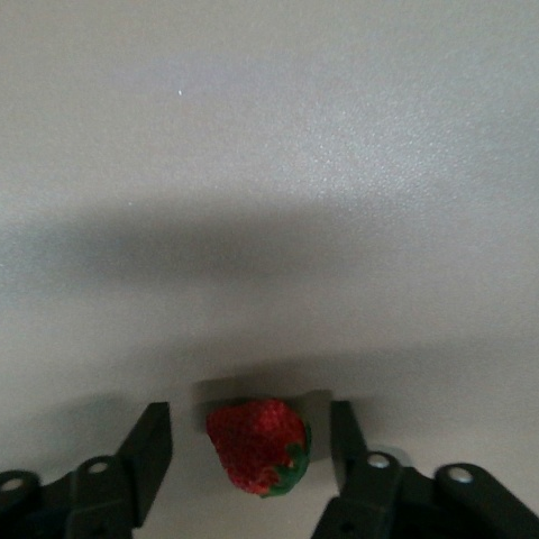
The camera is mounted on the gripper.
- the red strawberry breadth: 32 mm
